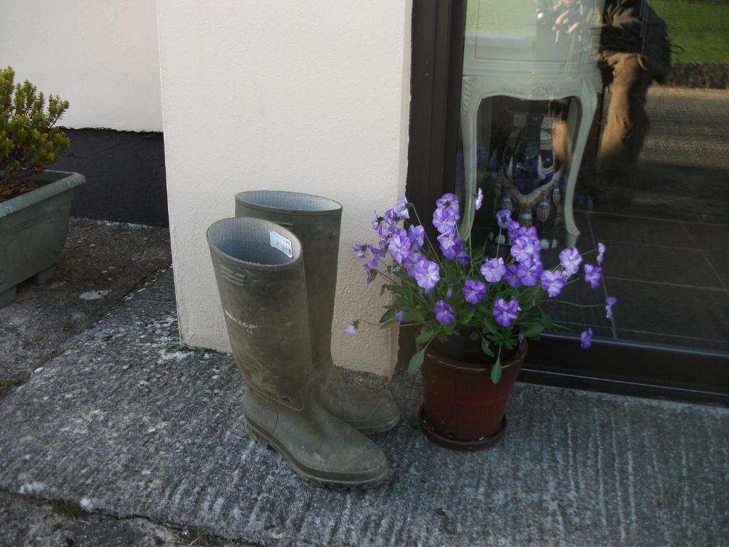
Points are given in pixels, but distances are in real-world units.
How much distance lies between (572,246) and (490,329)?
0.79m

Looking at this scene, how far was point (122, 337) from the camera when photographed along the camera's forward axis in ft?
9.12

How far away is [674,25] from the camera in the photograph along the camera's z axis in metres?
2.21

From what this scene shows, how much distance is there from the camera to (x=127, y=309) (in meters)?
3.02

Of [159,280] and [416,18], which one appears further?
[159,280]

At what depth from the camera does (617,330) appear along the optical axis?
8.36ft

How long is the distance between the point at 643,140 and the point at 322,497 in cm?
154

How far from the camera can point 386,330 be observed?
2.48m

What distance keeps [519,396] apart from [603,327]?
0.40 meters

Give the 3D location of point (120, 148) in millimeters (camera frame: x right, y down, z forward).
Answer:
(-1326, -680, 3883)

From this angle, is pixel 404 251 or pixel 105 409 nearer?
pixel 404 251

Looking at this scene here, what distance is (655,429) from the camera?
230 cm

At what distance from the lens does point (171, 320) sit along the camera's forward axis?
2914 millimetres

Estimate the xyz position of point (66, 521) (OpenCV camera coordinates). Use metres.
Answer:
(-0.80, 0.67, 1.93)

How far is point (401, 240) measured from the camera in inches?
77.2

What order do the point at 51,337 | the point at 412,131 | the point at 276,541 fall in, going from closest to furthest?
the point at 276,541, the point at 412,131, the point at 51,337

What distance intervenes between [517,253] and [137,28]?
262cm

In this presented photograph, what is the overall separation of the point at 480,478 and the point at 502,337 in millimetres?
425

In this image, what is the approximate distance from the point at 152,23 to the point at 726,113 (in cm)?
271

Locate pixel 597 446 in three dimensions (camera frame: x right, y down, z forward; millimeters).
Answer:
(722, 536, 2209)

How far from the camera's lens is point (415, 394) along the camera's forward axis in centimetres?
248

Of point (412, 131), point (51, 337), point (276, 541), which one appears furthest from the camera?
point (51, 337)

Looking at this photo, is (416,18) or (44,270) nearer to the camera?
(416,18)
